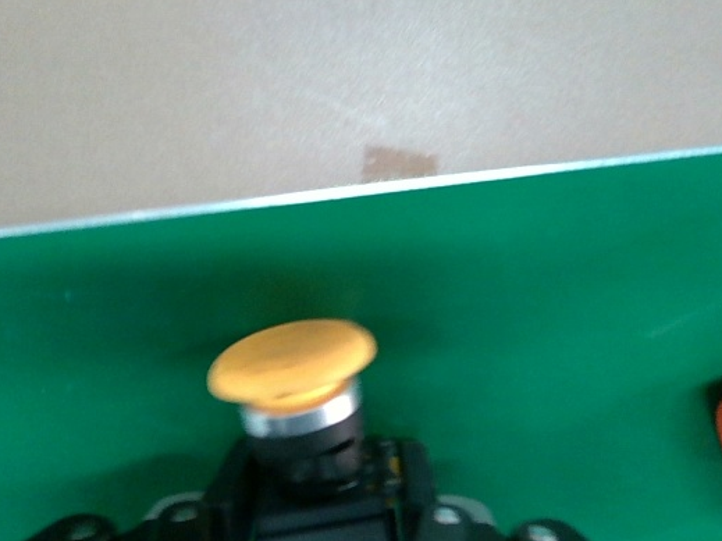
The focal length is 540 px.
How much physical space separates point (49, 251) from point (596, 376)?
15.0 centimetres

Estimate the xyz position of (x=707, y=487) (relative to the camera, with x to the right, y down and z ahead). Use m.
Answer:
(0.102, 0.064, 0.155)

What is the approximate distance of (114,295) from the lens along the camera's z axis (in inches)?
5.52

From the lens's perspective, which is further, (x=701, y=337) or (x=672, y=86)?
(x=672, y=86)

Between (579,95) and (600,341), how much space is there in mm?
109

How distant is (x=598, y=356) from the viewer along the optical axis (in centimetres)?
14.8

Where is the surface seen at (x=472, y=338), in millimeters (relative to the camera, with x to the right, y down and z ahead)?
(30, 19, 146)

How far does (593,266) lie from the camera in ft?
0.473

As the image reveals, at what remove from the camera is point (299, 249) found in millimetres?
140

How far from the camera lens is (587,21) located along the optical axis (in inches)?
8.08

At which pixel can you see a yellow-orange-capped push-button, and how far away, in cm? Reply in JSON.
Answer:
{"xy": [295, 367], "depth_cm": 12.6}

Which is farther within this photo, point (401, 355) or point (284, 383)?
point (401, 355)

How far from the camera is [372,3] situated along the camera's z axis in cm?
20.2

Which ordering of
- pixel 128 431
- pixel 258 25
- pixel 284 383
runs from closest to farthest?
pixel 284 383 → pixel 128 431 → pixel 258 25

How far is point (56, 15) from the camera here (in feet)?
0.650

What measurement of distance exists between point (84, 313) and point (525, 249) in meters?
0.117

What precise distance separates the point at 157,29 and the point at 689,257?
194 millimetres

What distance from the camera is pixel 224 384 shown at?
129 mm
